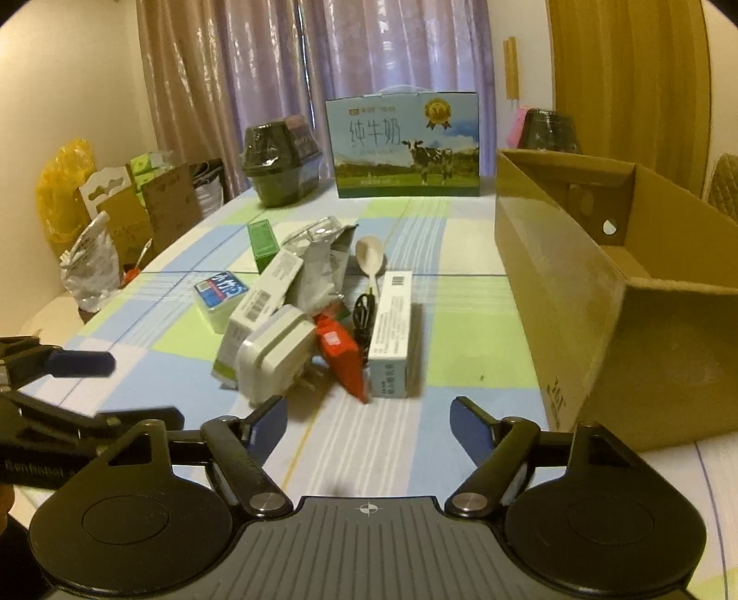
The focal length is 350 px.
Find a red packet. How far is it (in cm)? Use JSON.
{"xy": [344, 358], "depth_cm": 23.7}
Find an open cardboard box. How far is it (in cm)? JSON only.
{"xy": [577, 286], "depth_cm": 16.2}
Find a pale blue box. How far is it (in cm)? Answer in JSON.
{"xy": [392, 333], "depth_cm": 25.1}
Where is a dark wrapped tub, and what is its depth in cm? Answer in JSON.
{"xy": [282, 162], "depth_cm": 59.2}
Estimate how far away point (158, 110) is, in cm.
143.8
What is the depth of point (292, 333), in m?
0.24
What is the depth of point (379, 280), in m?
0.40
